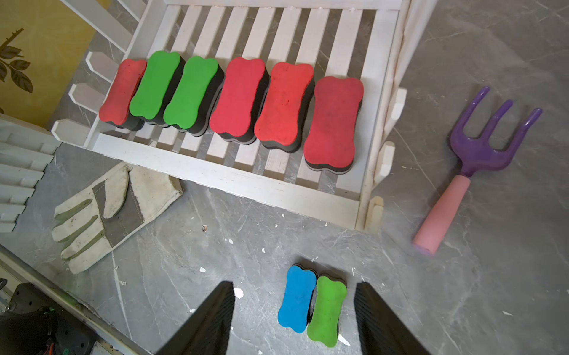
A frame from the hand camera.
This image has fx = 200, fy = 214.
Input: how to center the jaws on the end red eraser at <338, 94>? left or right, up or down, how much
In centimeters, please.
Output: 3.7 right and 7.3 up
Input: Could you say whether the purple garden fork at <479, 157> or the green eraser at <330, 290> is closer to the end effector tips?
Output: green eraser
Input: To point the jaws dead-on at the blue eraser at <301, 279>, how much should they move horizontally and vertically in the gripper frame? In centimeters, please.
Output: 1.3 right and 13.8 down
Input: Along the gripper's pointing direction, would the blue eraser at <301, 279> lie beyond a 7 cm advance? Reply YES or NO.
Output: YES
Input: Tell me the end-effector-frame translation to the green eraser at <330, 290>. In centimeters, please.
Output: 4.9 right, 14.0 down and 10.3 forward
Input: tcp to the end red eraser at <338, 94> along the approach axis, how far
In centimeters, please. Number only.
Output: 10.9
